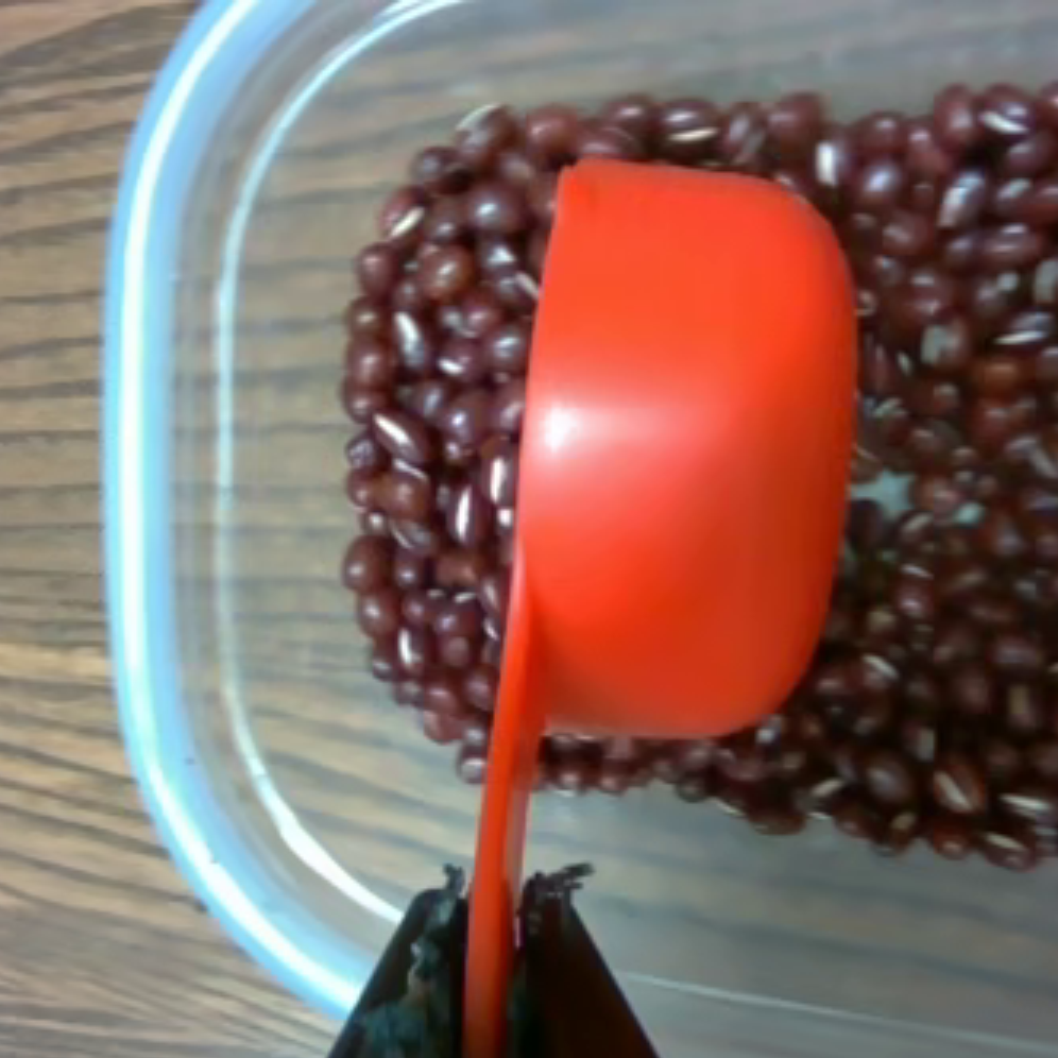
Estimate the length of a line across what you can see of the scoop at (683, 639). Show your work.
Actual span ≈ 2.9 cm
Edge pixels: (508, 620), (812, 653)
Span in pixels = √((812 − 508)² + (653 − 620)²) = 306 px
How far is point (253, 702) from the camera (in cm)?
18.9
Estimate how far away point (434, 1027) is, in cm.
6.7
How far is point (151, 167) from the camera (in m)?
0.179
